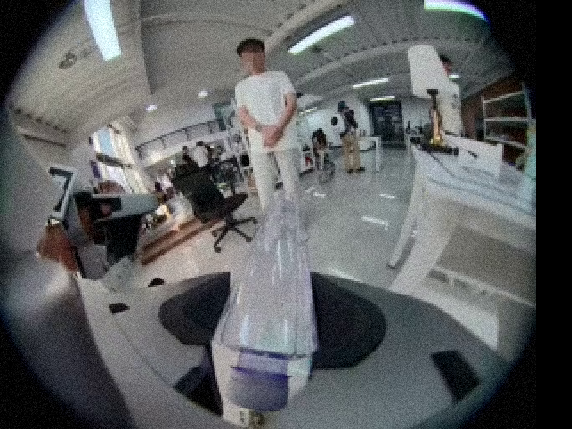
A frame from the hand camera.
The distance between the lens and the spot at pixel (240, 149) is two hundred sixty-four centimetres.
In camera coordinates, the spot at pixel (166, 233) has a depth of one hundred eighty-five centimetres.
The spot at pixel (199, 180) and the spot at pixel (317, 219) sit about one hundred fifty-eight centimetres from each other.
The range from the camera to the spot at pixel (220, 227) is one hundred sixty-one centimetres.
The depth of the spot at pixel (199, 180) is one hundred fifty centimetres.
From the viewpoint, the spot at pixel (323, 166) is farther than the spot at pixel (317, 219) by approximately two hundred twenty-three centimetres.
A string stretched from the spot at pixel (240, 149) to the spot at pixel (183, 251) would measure two hundred thirty-three centimetres.
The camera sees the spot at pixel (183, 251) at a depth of one hundred fifty-six centimetres.
